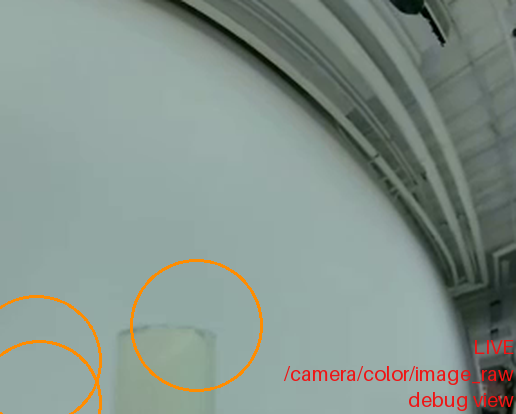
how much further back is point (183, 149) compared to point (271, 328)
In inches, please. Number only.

3.6

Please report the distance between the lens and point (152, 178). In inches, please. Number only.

14.8

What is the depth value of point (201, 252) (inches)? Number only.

14.2

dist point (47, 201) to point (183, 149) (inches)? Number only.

10.4

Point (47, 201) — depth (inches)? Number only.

9.5

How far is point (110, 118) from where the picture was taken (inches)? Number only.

15.4

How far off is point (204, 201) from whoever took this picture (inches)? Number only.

16.9

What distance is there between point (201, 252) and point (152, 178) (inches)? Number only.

5.0

